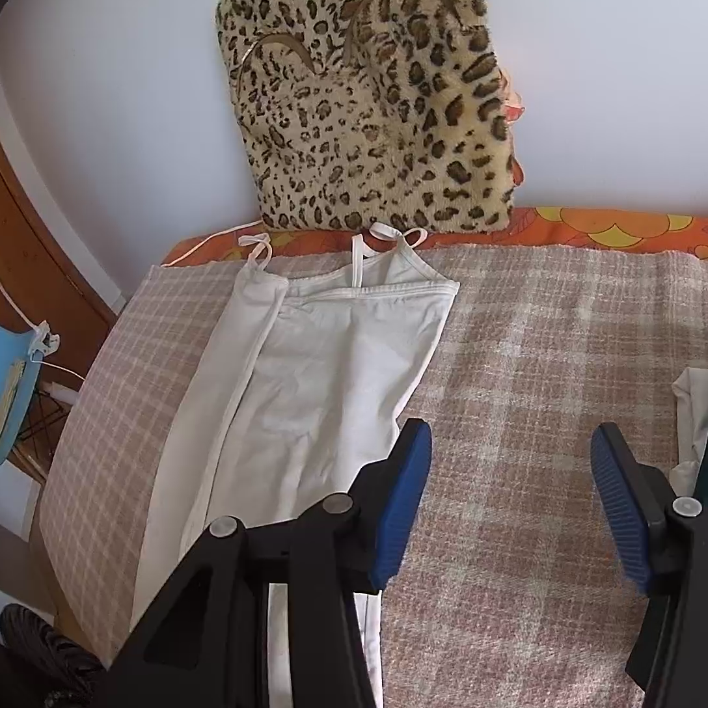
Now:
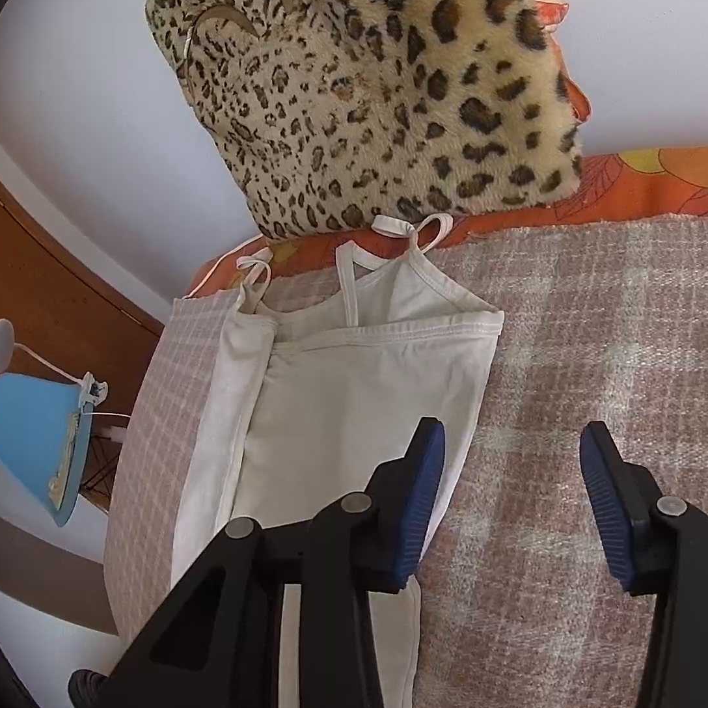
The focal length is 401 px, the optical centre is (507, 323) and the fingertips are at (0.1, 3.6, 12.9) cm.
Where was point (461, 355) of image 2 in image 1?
[435, 301]
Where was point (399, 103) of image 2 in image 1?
[409, 153]
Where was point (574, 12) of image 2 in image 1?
[527, 112]
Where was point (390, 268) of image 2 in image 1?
[386, 255]
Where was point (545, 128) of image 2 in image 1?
[495, 187]
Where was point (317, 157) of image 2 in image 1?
[336, 173]
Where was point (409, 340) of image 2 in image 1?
[400, 294]
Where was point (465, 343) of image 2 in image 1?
[438, 295]
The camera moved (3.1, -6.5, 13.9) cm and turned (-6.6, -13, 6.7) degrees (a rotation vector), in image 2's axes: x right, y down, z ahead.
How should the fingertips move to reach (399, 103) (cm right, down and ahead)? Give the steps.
Same point in image 1: (409, 153)
Lens distortion: significant, but it mostly cancels in the depth
Corrected for the turn = (409, 153) rotated by (6.6, 13, -6.7) degrees = (477, 111)
Shift in x = 477 - 399 = 78 px
Pixels from centre = 477 - 507 = -30 px
Depth = (focal length · move right - pixels from centre · move ahead) / shift = (401 · 3.1 - (-30) · 13.9) / 78 = (1243.1 - (-417)) / 78 = 1660.1 / 78 = 21.3 cm
Right of the camera ≈ -6.6 cm
Down from the camera ≈ -13.5 cm
Offset = (right, down, depth) - fingertips = (-6.6, -13.5, 21.3) - (0.1, 3.6, 12.9) = (-6.7, -17.1, 8.4) cm
Between the fingers? no
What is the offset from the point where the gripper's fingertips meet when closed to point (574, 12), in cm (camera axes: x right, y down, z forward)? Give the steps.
Same point in image 1: (527, 112)
Lens distortion: too large to triangulate
Depth by eye ≈ 20.8 cm
Right of the camera ≈ 4.6 cm
Down from the camera ≈ -21.0 cm
Offset = (right, down, depth) - fingertips = (4.6, -21.0, 20.8) - (0.1, 3.6, 12.9) = (4.5, -24.6, 7.9) cm
Between the fingers? no
